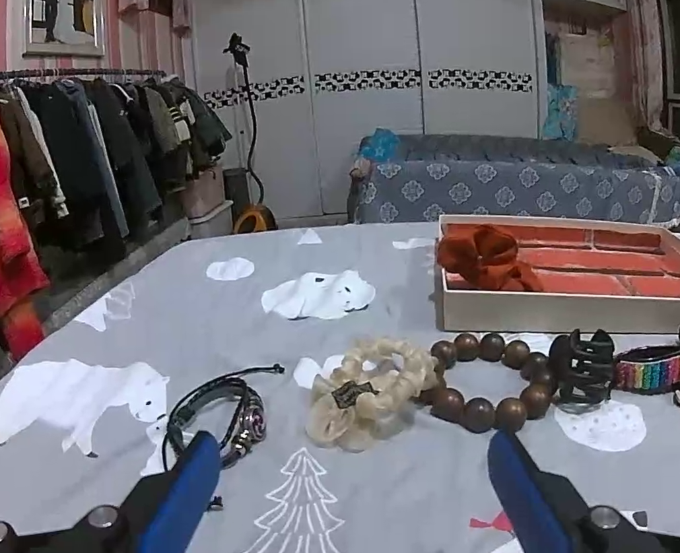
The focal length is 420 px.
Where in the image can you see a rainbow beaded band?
(654,369)

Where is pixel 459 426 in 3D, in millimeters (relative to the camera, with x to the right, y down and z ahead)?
(68, 85, 219)

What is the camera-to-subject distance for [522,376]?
0.832 ft

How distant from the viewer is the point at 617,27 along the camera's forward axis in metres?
2.69

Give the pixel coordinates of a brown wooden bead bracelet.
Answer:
(493, 379)

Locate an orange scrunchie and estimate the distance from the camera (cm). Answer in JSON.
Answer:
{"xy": [485, 259], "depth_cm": 33.2}

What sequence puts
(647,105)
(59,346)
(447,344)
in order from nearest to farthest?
1. (447,344)
2. (59,346)
3. (647,105)

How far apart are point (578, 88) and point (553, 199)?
8.044ft

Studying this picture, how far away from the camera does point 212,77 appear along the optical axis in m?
3.25

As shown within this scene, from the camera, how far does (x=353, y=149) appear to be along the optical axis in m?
3.40

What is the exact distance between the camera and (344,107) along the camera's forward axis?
10.776 feet

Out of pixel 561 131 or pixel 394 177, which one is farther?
pixel 561 131

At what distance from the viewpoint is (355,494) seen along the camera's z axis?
0.18m

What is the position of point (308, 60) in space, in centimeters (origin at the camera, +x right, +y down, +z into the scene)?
(-26.9, -182.0, 315.4)

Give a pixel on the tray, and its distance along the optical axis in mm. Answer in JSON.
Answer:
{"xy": [593, 313], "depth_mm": 285}

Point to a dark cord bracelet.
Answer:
(223,411)

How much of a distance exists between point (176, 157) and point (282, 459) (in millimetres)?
2182

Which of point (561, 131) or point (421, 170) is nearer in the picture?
point (421, 170)

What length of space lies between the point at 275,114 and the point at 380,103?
0.88m

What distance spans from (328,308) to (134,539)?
0.31 m

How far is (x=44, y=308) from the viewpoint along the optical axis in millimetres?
1342

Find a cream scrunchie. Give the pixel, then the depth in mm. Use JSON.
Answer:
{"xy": [367, 393], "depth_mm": 225}

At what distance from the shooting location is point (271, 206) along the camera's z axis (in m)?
3.61
